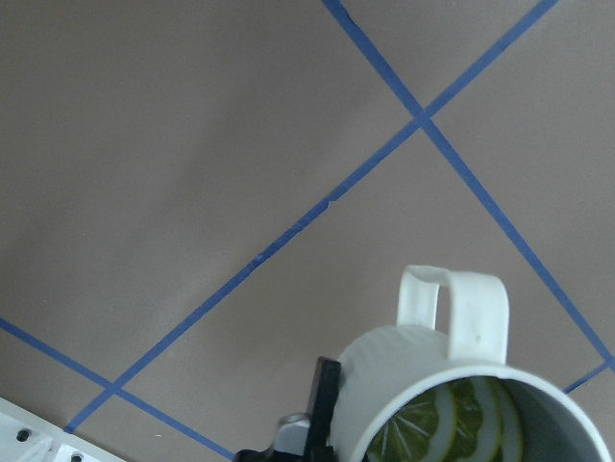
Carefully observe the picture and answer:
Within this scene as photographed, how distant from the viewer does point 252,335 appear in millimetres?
443

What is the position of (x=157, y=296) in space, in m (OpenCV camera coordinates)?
(-0.138, 0.058, 0.410)

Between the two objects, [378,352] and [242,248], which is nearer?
[378,352]

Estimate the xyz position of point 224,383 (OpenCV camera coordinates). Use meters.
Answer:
(-0.087, 0.156, 0.465)

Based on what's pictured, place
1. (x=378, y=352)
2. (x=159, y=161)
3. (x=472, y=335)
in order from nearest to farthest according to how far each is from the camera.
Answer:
1. (x=472, y=335)
2. (x=378, y=352)
3. (x=159, y=161)

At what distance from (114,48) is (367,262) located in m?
0.271

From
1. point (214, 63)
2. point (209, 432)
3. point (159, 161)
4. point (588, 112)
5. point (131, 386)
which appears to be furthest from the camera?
point (209, 432)

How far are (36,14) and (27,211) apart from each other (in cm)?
14.9

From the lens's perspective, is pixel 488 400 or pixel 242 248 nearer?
pixel 488 400

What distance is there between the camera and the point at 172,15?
31.3 cm

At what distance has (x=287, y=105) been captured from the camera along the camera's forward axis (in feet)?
1.145

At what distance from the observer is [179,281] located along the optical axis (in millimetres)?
406

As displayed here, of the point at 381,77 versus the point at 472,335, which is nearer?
the point at 472,335

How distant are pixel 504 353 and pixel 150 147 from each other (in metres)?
0.290

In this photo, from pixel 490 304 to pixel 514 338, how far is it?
35.4 cm

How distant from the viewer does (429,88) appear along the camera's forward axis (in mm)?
357

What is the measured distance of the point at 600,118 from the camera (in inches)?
15.17

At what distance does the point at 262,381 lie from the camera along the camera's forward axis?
0.471 metres

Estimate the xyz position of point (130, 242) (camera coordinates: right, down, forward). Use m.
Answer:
(-0.152, 0.007, 0.383)

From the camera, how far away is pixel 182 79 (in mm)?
332

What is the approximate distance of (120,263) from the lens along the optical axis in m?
0.391

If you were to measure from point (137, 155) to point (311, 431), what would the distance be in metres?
0.256

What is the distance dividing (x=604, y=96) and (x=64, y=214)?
0.462 m
